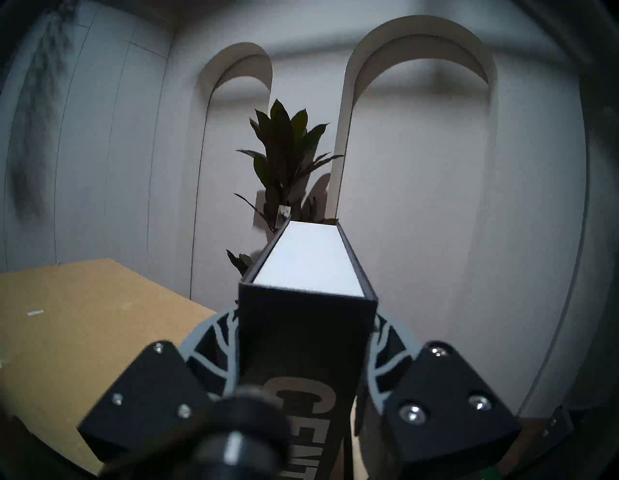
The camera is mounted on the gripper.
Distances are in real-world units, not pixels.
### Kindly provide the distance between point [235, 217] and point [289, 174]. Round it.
~0.8 m

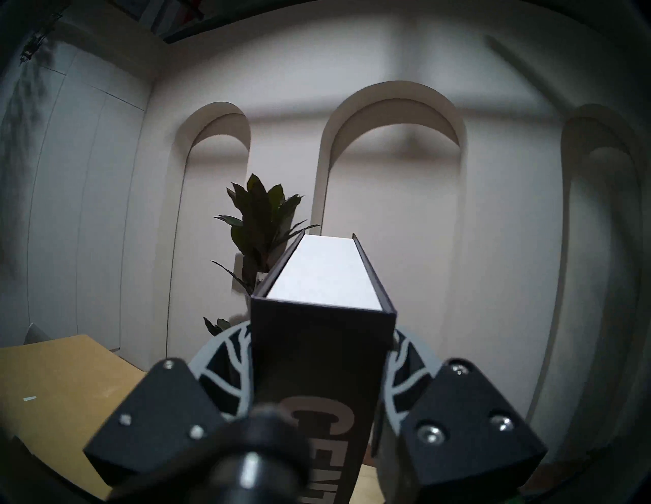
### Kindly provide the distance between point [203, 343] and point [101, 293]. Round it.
~1.0 m

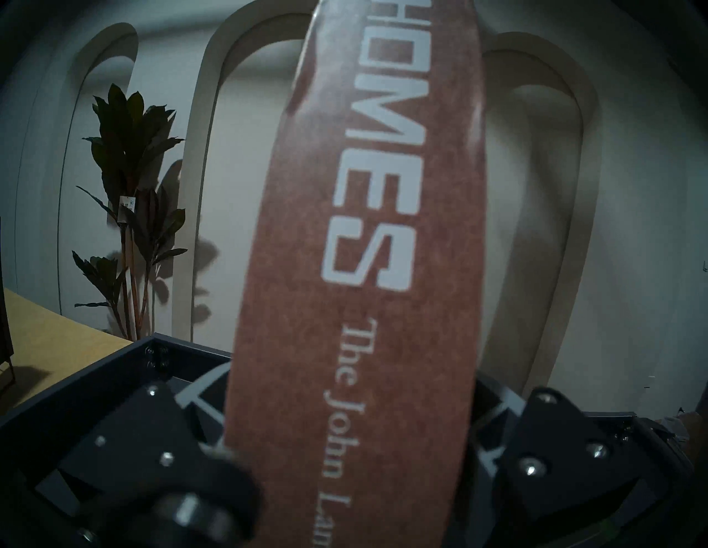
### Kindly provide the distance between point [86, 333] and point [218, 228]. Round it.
~1.1 m

